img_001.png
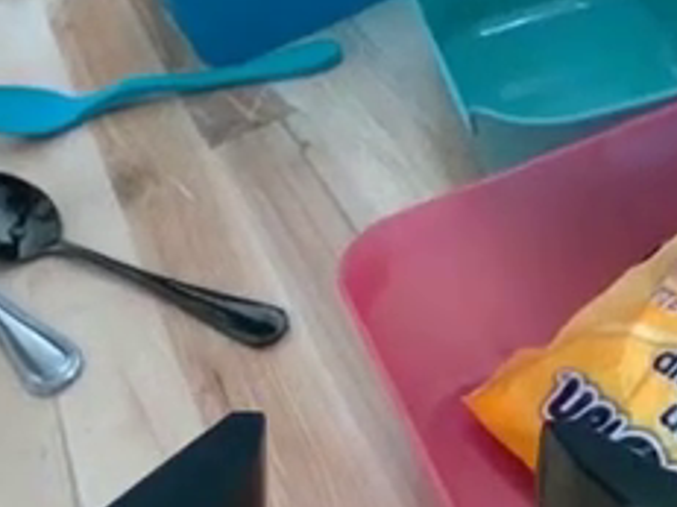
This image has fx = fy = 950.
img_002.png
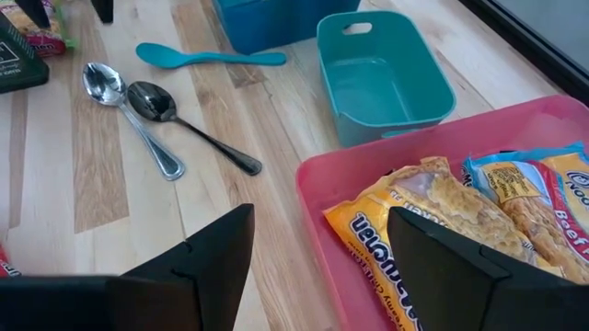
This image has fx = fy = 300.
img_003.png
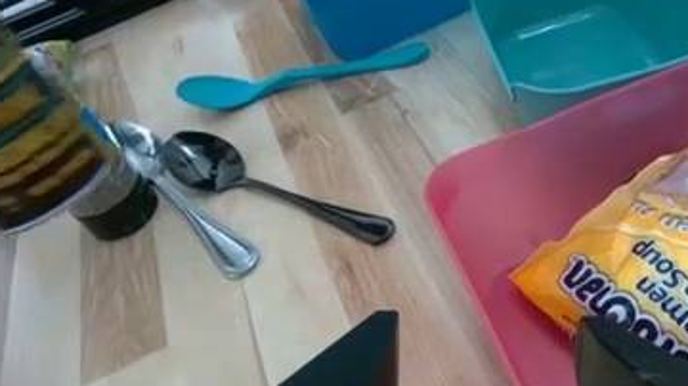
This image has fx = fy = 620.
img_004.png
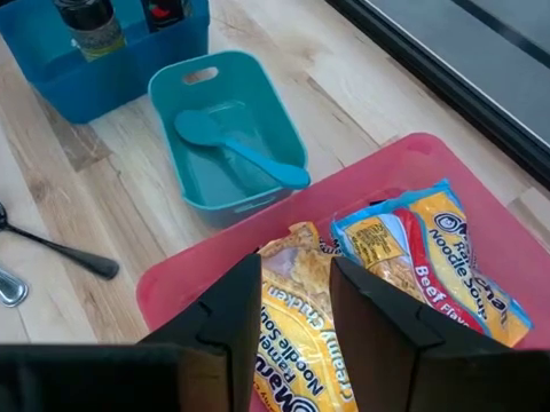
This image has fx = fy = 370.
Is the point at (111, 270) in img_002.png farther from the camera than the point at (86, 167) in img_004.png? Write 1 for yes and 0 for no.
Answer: 0
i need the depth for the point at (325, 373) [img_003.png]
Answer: approximately 80 mm
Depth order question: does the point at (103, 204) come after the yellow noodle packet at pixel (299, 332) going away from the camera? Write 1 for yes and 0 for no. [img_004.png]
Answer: 1
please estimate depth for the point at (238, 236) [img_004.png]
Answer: approximately 272 mm
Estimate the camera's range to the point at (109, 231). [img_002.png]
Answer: approximately 260 mm
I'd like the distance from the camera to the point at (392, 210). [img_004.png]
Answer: approximately 297 mm
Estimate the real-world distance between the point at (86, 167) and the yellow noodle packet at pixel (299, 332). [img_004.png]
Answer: approximately 257 mm
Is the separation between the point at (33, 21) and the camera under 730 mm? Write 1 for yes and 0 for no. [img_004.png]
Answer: 1
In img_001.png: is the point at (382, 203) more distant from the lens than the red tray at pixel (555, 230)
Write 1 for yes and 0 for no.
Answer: 1
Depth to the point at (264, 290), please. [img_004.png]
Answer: approximately 269 mm
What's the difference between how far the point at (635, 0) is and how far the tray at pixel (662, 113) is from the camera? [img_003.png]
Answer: approximately 103 mm
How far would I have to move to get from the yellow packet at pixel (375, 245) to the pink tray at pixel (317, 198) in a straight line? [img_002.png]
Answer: approximately 65 mm
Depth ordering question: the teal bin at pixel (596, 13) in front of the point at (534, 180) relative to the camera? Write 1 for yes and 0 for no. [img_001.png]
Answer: 0
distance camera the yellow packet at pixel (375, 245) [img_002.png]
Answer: approximately 221 mm
